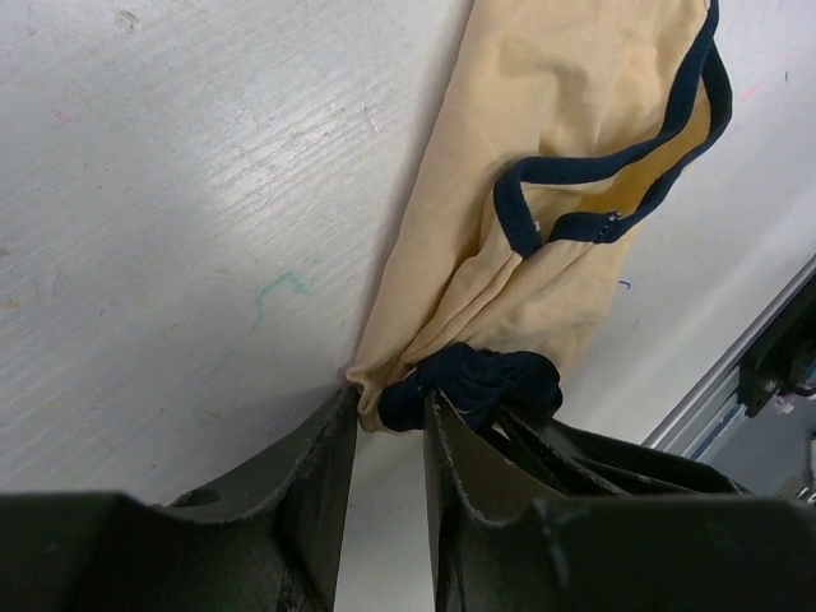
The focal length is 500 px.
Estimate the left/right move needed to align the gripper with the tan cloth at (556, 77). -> right: 1.9 inches
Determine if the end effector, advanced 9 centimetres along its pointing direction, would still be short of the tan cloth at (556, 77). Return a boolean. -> false
